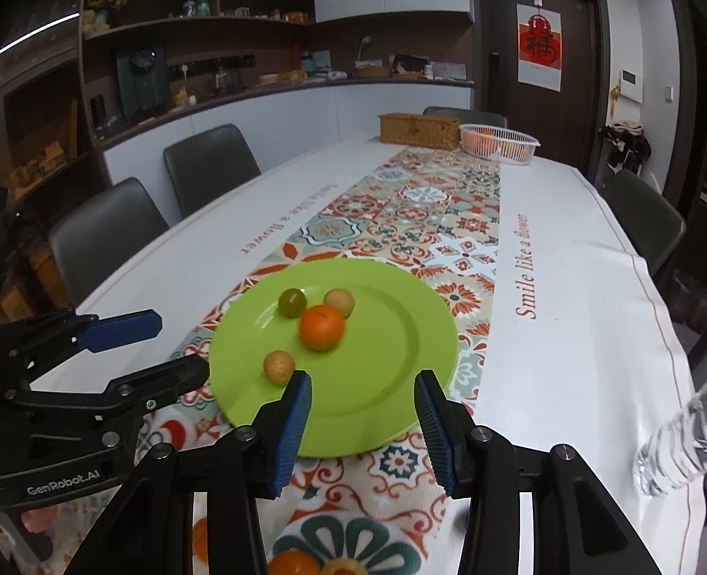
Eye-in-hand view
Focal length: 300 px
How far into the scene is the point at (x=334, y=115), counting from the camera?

It's about 173.1 centimetres away.

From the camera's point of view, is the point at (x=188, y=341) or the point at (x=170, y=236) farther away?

That would be the point at (x=170, y=236).

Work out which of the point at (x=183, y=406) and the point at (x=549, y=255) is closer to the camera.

Should be the point at (x=183, y=406).

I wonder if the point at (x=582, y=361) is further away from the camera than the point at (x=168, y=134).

No

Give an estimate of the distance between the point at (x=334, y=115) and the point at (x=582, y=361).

approx 197.8 centimetres

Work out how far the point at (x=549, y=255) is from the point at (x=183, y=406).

Around 47.8 centimetres, point to point.

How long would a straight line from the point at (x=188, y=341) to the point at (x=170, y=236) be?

32.2 centimetres or so.

